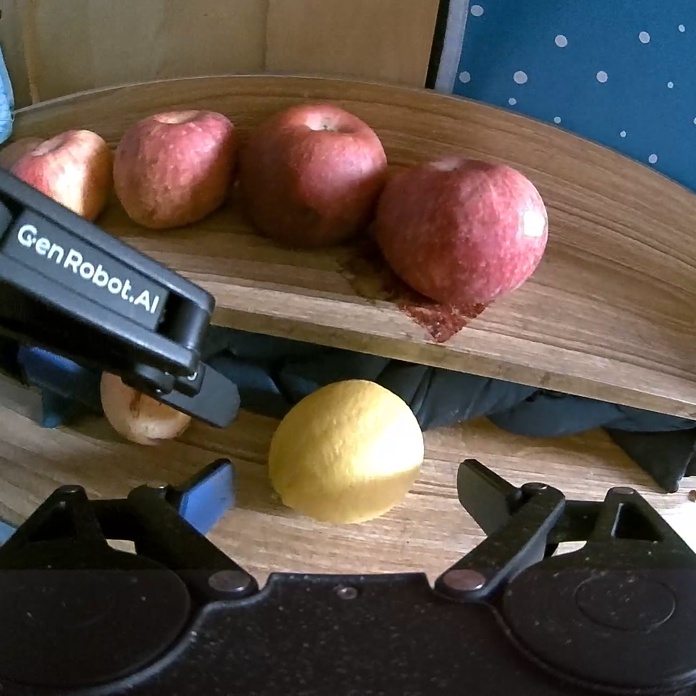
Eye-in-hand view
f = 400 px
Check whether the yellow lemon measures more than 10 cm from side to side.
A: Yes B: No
B: No
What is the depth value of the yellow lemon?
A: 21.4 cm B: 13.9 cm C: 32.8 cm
B: 13.9 cm
